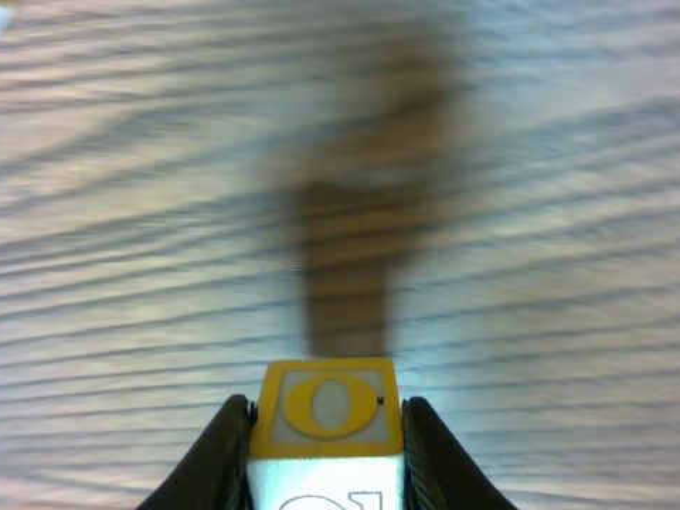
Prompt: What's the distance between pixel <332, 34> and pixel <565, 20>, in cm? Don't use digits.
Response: five centimetres

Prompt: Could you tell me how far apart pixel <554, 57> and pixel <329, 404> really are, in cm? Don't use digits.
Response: nine centimetres

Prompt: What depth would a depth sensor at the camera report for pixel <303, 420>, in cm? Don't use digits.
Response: nine centimetres

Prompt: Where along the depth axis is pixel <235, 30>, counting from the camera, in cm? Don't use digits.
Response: ten centimetres

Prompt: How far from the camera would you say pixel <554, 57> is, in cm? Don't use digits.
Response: ten centimetres

